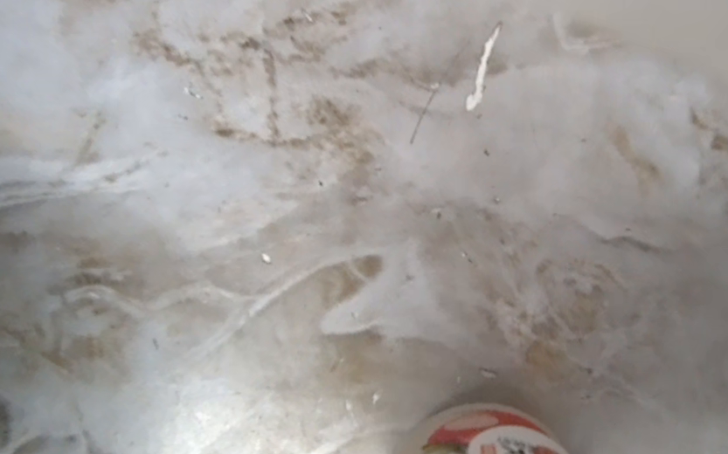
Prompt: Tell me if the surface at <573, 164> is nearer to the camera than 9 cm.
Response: no

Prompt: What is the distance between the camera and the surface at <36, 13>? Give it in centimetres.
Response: 15.2 cm

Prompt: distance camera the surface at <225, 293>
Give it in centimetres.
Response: 14.9 cm

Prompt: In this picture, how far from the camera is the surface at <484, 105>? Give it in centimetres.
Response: 13.7 cm

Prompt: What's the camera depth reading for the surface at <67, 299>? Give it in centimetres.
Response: 15.4 cm

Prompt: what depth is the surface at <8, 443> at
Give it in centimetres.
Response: 15.9 cm

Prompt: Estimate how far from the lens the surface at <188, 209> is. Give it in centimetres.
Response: 14.9 cm

